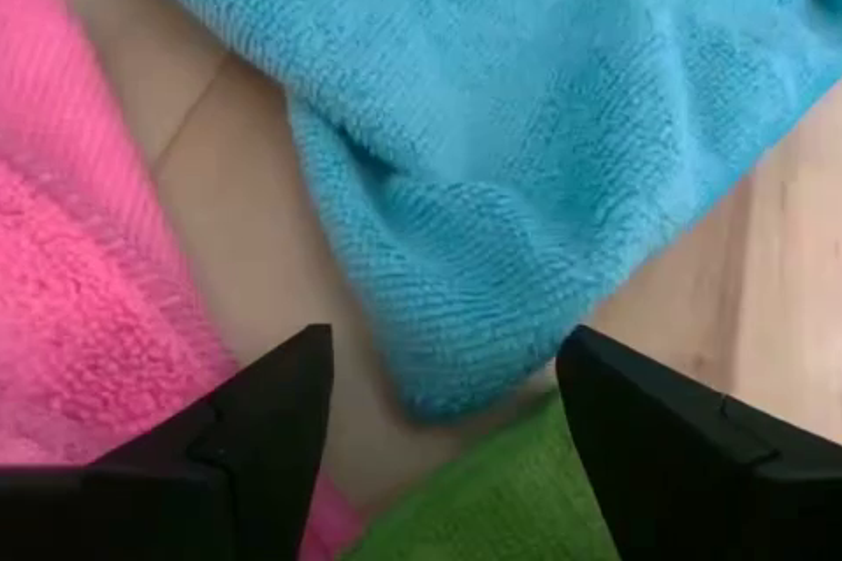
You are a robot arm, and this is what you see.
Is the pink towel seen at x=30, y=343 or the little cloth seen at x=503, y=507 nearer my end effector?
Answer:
That's the little cloth.
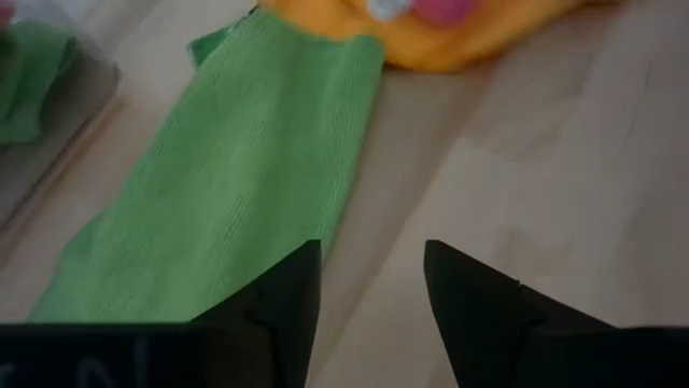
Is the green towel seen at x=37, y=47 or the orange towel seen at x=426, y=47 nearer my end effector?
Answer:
That's the orange towel.
